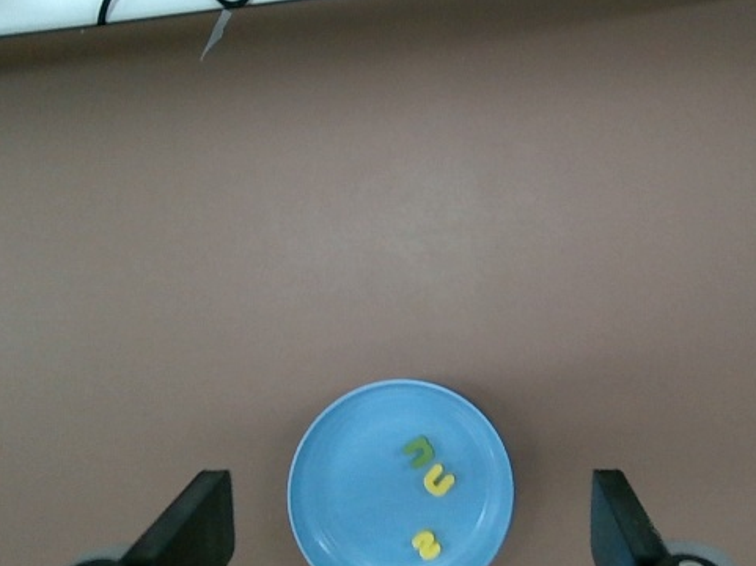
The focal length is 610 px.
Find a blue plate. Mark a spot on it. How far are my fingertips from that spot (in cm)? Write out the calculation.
Where the fingertips would meet: pixel (414, 482), depth: about 16.4 cm
Blue plate: pixel (359, 497), depth: about 54.9 cm
Ahead = object depth - fingertip depth = 54.9 - 16.4 = 38.5 cm
Right of the fingertips: about -7.4 cm
Down from the fingertips: about 16.0 cm
Distance = sqrt(ahead^2 + right^2 + down^2) = sqrt(38.5^2 + (-7.4)^2 + 16.0^2) = 42.3 cm
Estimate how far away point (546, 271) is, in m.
0.575
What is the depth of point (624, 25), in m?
0.595
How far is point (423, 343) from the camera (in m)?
0.566
